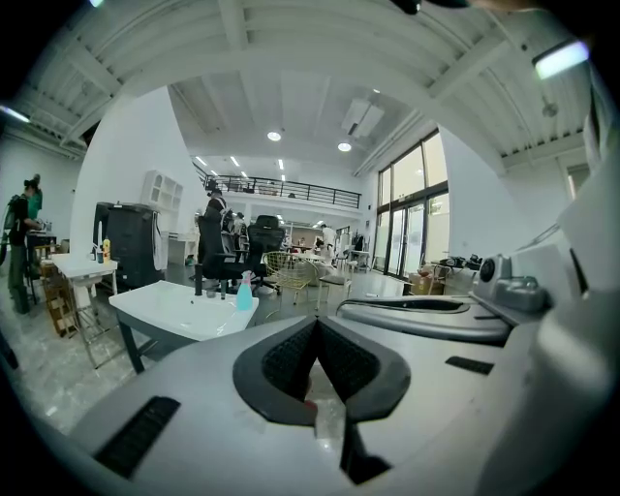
Say the depth of the spot at (316, 147). Tell me briefly. Answer: Looks like 5.52 m.
What distance separates the spot at (263, 172) from the camera? Tell me briefly. Answer: 6.77 m from the camera.
Would the spot at (386, 266) be farther from the viewpoint than the spot at (241, 294)? Return a boolean. Answer: True
